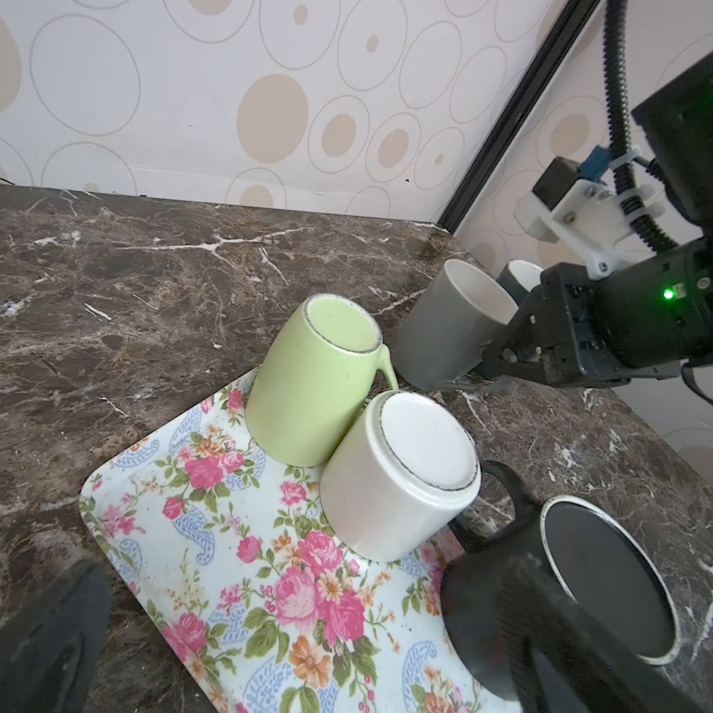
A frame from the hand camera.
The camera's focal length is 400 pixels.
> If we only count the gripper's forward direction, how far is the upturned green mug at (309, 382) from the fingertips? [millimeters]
161 mm forward.
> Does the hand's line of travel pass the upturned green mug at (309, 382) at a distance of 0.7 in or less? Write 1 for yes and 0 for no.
0
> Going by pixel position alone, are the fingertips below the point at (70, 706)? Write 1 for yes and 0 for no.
0.
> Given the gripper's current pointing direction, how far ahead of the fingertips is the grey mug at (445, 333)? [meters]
Roughly 0.271 m ahead of the tips.
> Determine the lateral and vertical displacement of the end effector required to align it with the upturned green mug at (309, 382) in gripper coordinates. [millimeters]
It's 8 mm to the right and 41 mm down in the gripper's frame.
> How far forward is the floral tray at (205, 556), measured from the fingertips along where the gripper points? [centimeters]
10.5 cm from the fingertips.
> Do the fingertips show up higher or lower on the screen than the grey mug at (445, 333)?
The fingertips are lower in the picture.
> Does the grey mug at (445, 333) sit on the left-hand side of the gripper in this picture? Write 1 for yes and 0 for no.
0
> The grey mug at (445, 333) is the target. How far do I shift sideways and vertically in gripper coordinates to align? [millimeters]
The alignment correction needed for the grey mug at (445, 333) in the gripper frame is 137 mm to the right and 57 mm down.
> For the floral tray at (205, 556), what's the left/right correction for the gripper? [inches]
2.2 in to the left or so.
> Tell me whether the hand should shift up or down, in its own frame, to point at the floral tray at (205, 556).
For pointing at the floral tray at (205, 556), the required vertical shift in the gripper's frame is down.
